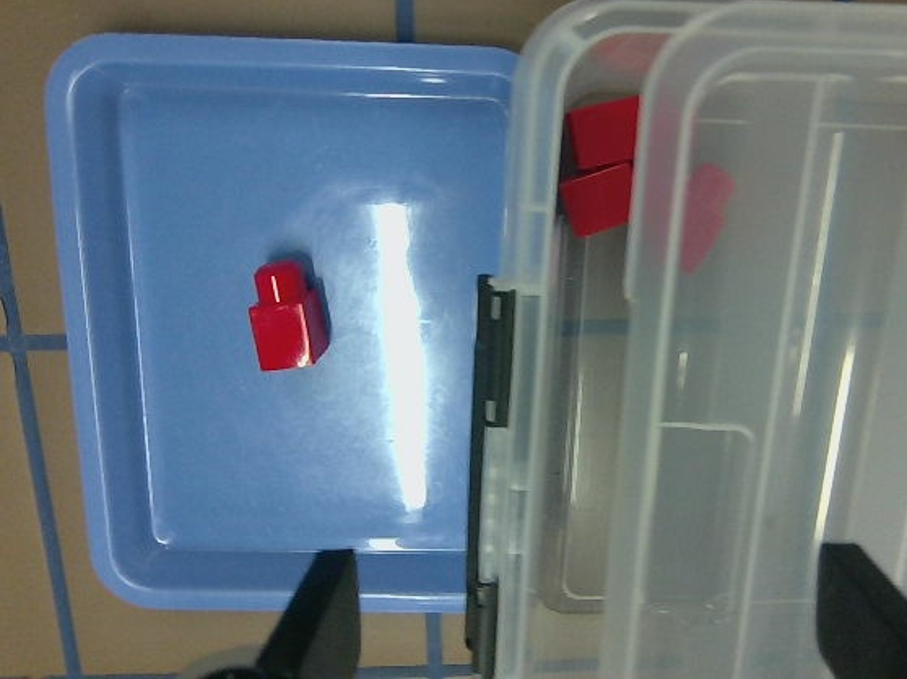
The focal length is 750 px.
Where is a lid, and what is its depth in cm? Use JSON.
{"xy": [215, 158], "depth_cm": 41.5}
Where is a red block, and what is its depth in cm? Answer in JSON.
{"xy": [290, 337], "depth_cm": 40.9}
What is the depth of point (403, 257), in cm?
43.2
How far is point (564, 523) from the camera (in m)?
0.474
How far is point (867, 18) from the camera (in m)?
0.250
